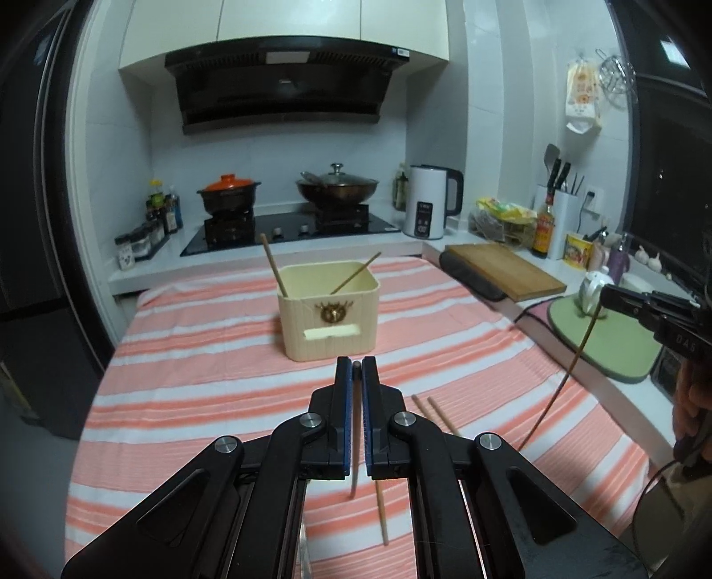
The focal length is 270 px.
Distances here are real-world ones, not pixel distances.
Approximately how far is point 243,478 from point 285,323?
371mm

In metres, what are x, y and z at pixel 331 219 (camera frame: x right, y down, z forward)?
(-0.081, -0.285, 1.013)

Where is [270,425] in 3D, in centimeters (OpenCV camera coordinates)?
(-11.4, 18.0, 33.7)

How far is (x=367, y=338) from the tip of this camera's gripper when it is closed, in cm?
33.8

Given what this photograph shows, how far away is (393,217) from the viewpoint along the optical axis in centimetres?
115.8

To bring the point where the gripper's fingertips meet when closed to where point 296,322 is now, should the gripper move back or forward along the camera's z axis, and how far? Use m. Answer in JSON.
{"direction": "forward", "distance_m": 0.287}

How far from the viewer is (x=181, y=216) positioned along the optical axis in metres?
1.09

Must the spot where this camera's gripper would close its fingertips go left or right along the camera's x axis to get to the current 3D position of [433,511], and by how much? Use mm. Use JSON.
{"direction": "right", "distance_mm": 18}

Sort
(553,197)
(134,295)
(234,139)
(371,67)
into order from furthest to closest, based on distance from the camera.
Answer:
(234,139)
(371,67)
(553,197)
(134,295)

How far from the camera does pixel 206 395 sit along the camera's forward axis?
368 mm

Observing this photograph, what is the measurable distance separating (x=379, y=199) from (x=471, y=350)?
1.09 meters

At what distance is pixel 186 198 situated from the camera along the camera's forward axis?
3.485ft

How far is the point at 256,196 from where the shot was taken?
118.7 cm

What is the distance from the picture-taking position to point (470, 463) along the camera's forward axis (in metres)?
0.06

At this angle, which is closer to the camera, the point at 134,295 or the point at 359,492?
the point at 359,492

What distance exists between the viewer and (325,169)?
122.5cm

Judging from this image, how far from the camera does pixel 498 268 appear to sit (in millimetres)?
639

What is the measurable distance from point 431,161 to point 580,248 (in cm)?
73.4

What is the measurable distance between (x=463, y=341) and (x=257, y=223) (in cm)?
90.6

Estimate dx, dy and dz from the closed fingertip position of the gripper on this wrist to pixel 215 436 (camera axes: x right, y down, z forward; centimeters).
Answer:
(-18.9, 16.0, 17.7)

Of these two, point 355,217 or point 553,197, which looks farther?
point 355,217

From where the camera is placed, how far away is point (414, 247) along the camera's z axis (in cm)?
87.4

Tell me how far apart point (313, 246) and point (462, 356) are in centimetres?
52.5

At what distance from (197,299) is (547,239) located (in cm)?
109.1

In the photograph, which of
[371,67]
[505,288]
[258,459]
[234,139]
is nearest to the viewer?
[258,459]

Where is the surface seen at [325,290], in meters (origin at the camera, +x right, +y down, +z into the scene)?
(-0.054, -0.008, 0.537)

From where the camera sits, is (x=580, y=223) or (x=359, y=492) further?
(x=580, y=223)
